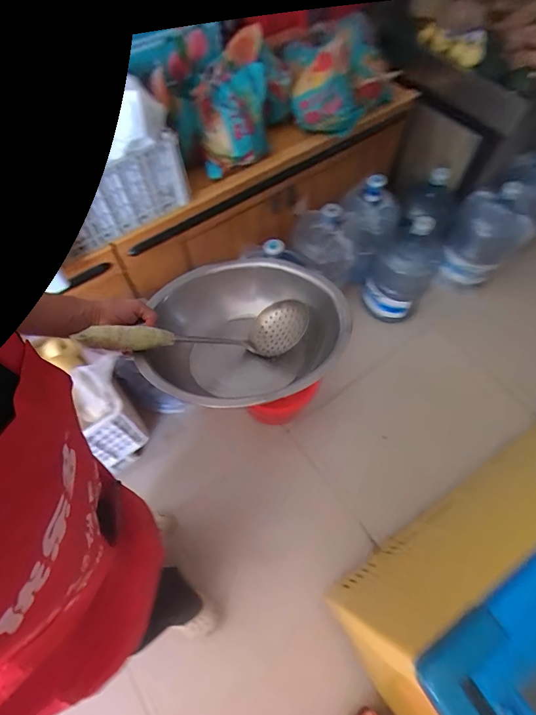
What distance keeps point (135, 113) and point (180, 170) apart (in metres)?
0.18

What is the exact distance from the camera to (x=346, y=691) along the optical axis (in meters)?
1.01

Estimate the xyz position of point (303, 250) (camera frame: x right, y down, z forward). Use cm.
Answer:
(12.7, -38.2, 133.4)

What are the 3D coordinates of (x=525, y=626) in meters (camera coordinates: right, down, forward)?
(0.275, 0.287, 0.399)

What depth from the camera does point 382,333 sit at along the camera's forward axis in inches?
63.90

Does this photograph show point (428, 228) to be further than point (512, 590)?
Yes

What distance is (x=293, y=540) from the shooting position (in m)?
1.29

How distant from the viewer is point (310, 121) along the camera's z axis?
3.756 ft

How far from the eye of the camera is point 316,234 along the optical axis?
1363 mm

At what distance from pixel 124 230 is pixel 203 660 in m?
1.27

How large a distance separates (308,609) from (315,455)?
0.48m

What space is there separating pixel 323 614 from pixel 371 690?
0.686ft

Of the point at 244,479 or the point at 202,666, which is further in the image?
the point at 244,479

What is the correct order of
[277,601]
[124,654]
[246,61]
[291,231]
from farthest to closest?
1. [291,231]
2. [277,601]
3. [246,61]
4. [124,654]

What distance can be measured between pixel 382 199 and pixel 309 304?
101.5 centimetres

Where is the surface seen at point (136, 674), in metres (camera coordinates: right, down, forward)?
(-0.392, 0.944, 1.116)

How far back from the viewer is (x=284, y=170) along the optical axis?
4.132ft

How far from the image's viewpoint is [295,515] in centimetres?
133.1

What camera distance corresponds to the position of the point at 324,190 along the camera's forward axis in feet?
4.28

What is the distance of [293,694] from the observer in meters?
1.04

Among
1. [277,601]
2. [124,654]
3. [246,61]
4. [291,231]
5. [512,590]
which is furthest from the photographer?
[291,231]

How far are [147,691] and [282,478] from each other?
0.73 meters
